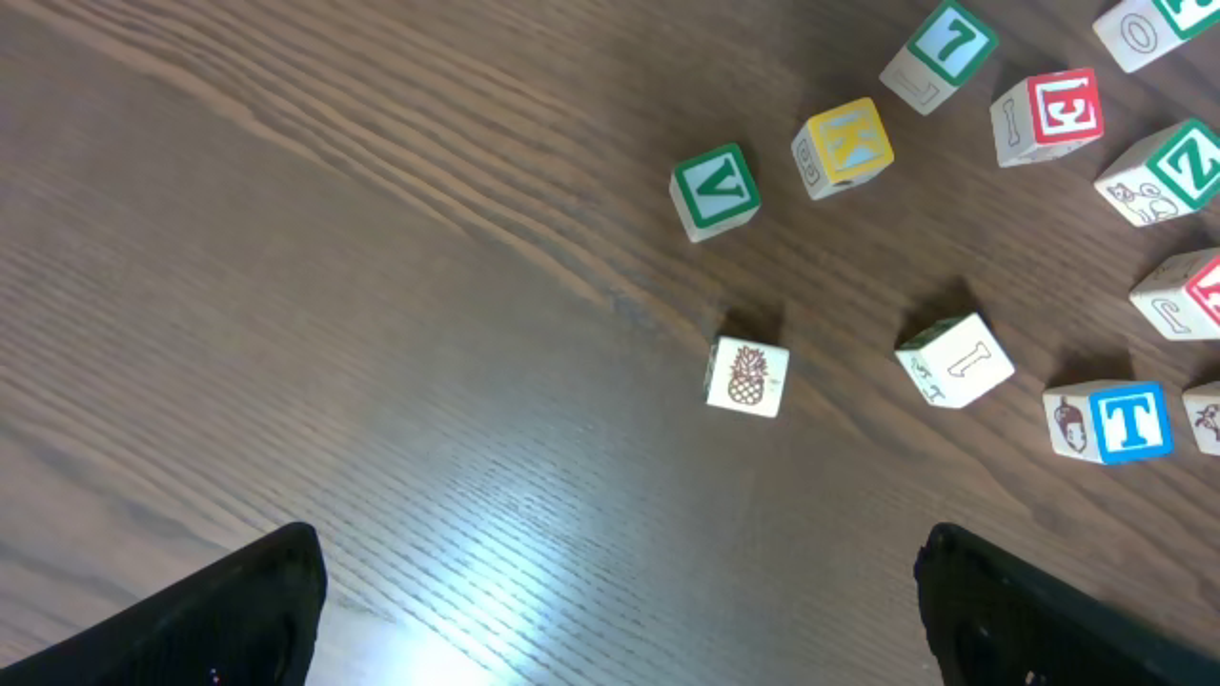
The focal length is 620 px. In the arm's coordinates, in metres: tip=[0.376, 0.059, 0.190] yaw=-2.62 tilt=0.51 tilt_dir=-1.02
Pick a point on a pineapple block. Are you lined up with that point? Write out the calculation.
Pineapple block: pixel (746, 374)
Spot straight below the gripper: (618, 439)
Offset right in the picture ~ 0.054 m
Offset up in the picture ~ 0.031 m
Picture right, in the arm's axes = (cos(yaw), sin(yaw)) = (cos(-2.62), sin(-2.62)) = (-0.867, -0.498)
Picture up, in the arm's axes = (-sin(yaw), cos(yaw)) = (0.498, -0.867)
Move = offset right * picture right + offset up * picture up = 0.054 * (-0.867, -0.498) + 0.031 * (0.498, -0.867) = (-0.031, -0.054) m
New position = tip + move = (0.376, 0.059) + (-0.031, -0.054) = (0.345, 0.005) m
Distance to move = sqrt((-0.031)**2 + (-0.054)**2) = 0.062 m
Lined up (within 0.02 m)? 0.062 >= 0.02, so no
